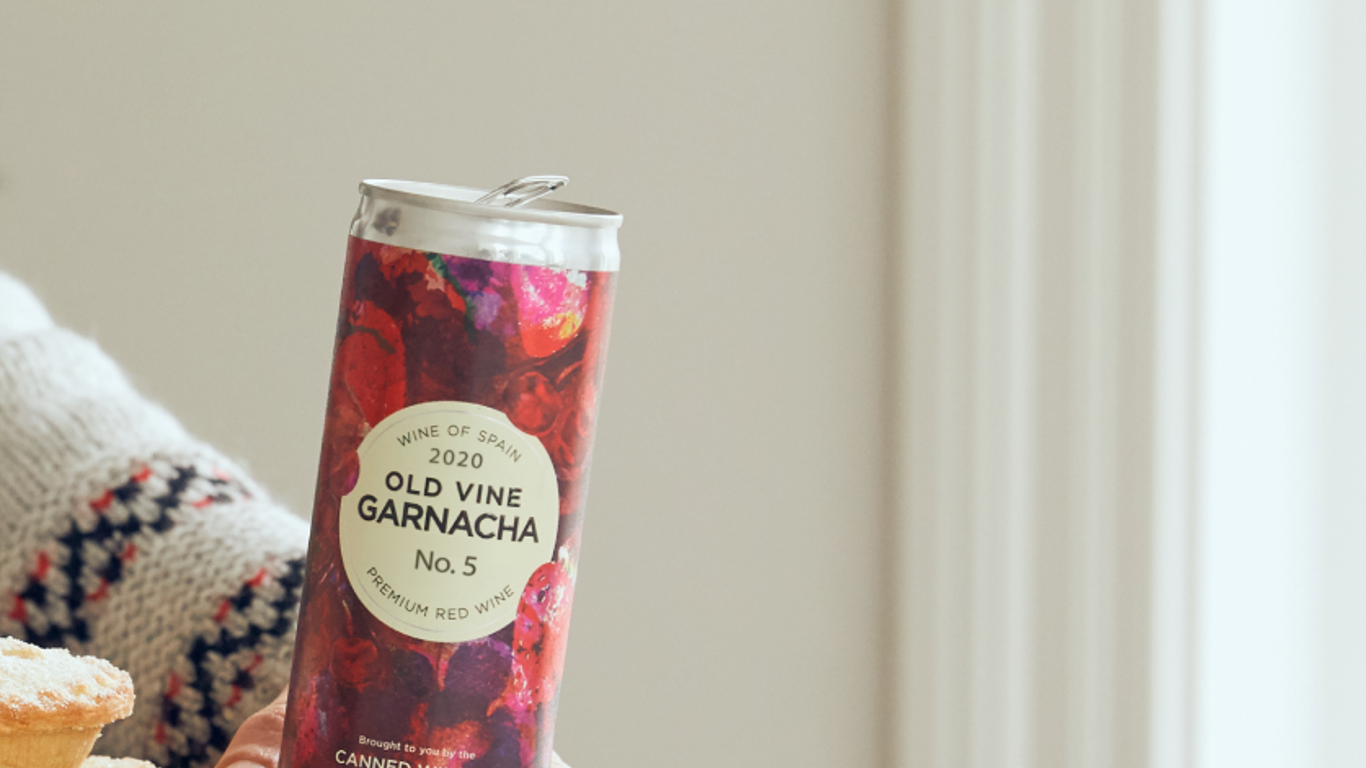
How long is the can lid, as best you can tell, in inches? Just the number.
Answer:
2.0
